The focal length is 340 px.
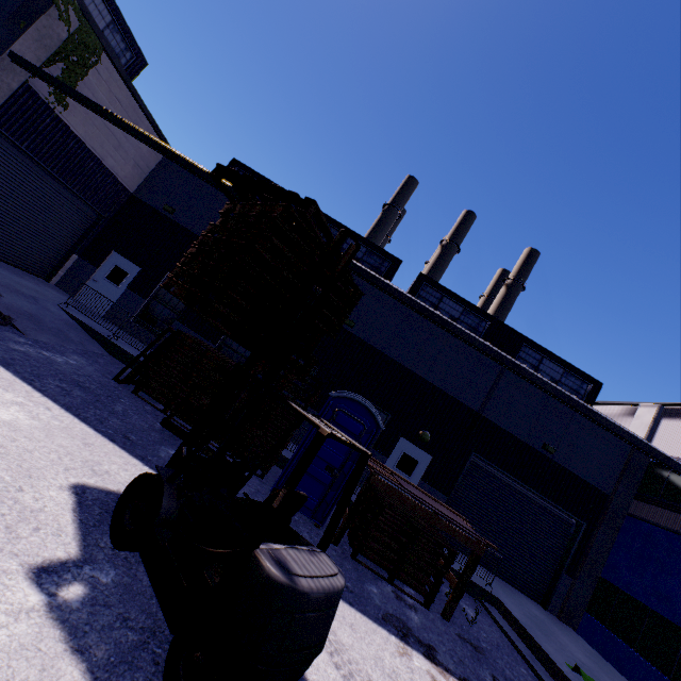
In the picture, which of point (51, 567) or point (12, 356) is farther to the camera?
point (12, 356)

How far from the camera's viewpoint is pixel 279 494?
2861 mm

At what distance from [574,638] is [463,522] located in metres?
7.76

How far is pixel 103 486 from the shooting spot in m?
4.39

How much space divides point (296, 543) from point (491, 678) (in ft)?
18.4

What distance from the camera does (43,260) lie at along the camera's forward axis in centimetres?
1323

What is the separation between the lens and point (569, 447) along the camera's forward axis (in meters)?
13.8

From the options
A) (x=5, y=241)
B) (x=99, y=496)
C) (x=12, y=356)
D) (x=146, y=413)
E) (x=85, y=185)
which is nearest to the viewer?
(x=99, y=496)

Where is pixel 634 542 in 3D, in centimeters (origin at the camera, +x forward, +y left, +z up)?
(1266, -1094, -749)

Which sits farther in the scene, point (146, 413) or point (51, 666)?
point (146, 413)

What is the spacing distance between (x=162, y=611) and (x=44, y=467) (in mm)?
2457

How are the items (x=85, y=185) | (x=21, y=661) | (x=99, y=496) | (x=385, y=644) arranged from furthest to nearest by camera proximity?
1. (x=85, y=185)
2. (x=385, y=644)
3. (x=99, y=496)
4. (x=21, y=661)

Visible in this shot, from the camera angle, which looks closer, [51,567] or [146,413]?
[51,567]

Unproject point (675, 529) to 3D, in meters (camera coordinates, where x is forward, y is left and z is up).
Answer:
(11.71, -11.51, -6.50)

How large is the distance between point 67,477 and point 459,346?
13224 mm

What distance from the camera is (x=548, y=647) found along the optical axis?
834 cm

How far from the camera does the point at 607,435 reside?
13.9 meters

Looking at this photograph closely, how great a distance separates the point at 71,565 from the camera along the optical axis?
3068 millimetres

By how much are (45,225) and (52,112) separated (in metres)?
3.94

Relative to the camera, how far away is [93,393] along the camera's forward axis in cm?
704

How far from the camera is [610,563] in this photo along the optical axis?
13.0 metres

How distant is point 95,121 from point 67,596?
14744mm

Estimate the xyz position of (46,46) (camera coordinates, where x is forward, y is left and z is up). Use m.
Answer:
(9.45, 8.16, 8.16)
